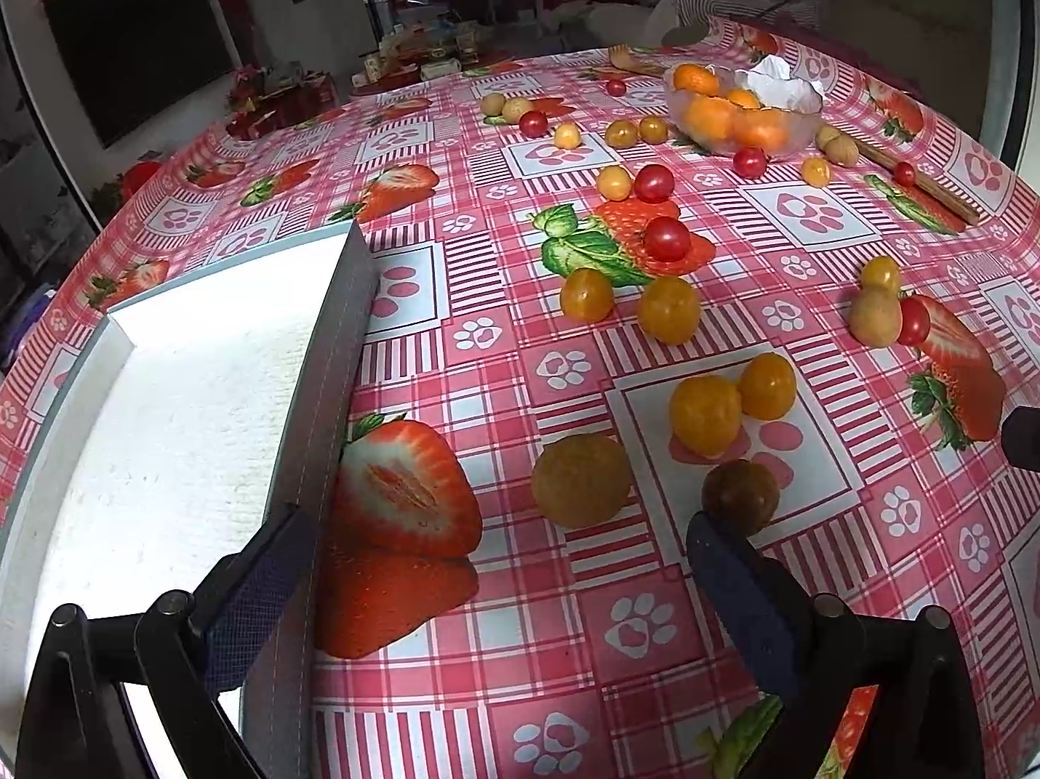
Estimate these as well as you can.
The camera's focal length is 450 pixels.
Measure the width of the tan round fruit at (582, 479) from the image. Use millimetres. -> I'd put it at 28 millimetres.
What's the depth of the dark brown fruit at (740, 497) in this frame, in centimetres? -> The depth is 10.6 centimetres.
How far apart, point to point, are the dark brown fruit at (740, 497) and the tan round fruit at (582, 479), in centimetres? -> The distance is about 4.4 centimetres.
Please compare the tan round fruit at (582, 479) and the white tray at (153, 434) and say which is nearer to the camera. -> The tan round fruit, it seems.
